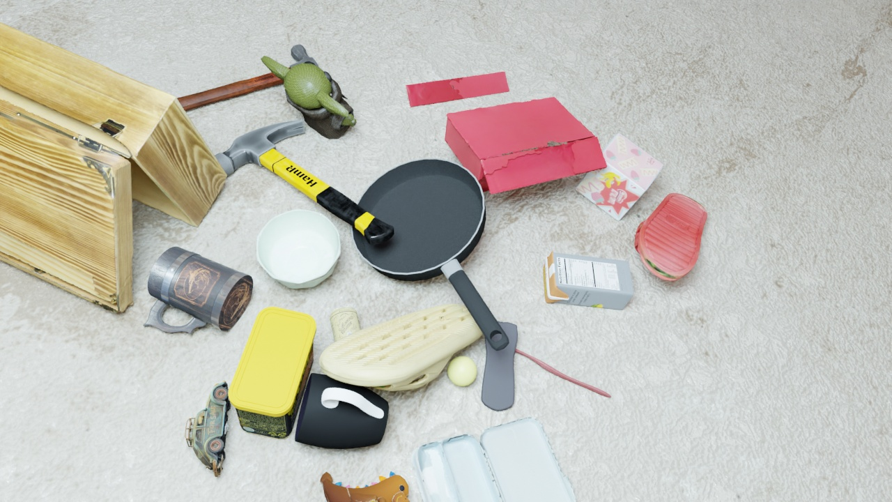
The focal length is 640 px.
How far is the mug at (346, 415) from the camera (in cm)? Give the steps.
Edges: (300, 405), (386, 427)
Real size ≈ 10.6 cm
Apparent size = sqrt((386 - 300)^2 + (427 - 405)^2) = 89 px
Depth = focal length * real size / apparent size = 640 * 10.6 / 89 = 76.2 cm
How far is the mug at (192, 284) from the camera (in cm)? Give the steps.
Edges: (147, 287), (252, 287)
Real size ≈ 13.9 cm
Apparent size = 252 - 147 = 105 px
Depth = focal length * real size / apparent size = 640 * 13.9 / 105 = 84.7 cm
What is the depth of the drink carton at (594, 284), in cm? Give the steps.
Edges: (544, 277), (633, 286)
Real size ≈ 13.6 cm
Apparent size = sqrt((633 - 544)^2 + (286 - 277)^2) = 89 px
Depth = focal length * real size / apparent size = 640 * 13.6 / 89 = 97.8 cm
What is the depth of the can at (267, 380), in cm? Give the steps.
Edges: (291, 310), (252, 433)
Real size ≈ 15.8 cm
Apparent size = sqrt((291 - 252)^2 + (433 - 310)^2) = 129 px
Depth = focal length * real size / apparent size = 640 * 15.8 / 129 = 78.4 cm
